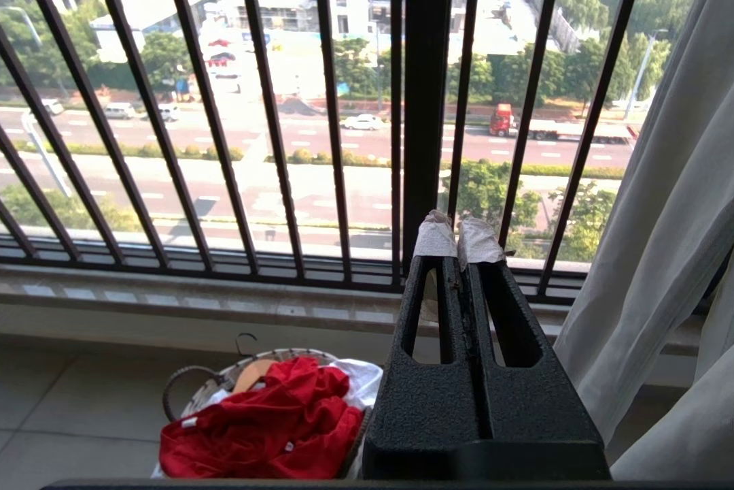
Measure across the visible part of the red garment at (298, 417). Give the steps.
True span: about 27.5 cm
Endpoints: (190, 416), (361, 418)
Span in the image = sqrt((361 - 190)^2 + (418 - 416)^2) = 171 px
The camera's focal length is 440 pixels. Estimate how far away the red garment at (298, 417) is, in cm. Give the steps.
Depth = focal length * true span / span in the image = 440 * 27.5 / 171 = 70.8 cm
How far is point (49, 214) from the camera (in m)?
1.198
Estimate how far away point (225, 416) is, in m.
0.704
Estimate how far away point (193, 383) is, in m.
1.331
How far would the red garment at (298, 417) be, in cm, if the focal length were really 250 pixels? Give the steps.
Depth = focal length * true span / span in the image = 250 * 27.5 / 171 = 40.2 cm
